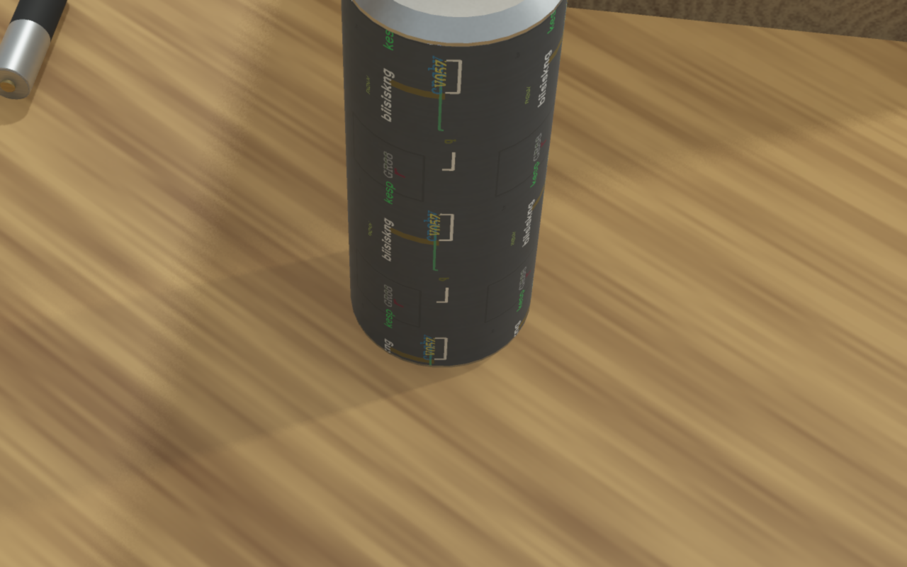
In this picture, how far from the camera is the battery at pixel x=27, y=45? The battery at pixel x=27, y=45 sits 50.1cm from the camera.
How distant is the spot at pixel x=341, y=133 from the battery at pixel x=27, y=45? The battery at pixel x=27, y=45 and the spot at pixel x=341, y=133 are 10.5cm apart.
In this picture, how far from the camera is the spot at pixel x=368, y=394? The distance between the lens and the spot at pixel x=368, y=394 is 43.9cm.
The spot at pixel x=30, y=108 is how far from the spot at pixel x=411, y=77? The distance of the spot at pixel x=411, y=77 from the spot at pixel x=30, y=108 is about 19.7cm.
